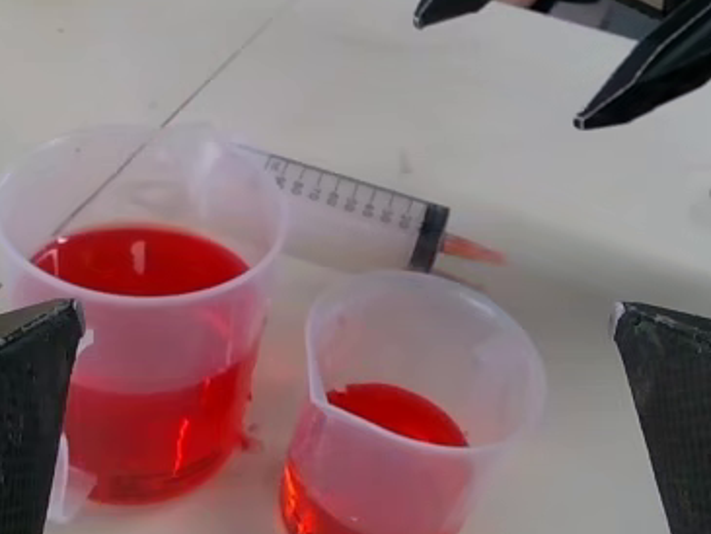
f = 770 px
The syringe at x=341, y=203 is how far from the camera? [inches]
14.7 in.
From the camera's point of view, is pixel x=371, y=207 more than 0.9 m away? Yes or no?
No.
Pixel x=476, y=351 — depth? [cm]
26.6 cm.
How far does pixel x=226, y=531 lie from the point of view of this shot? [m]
0.269 m.
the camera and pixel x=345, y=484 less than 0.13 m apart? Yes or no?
No.
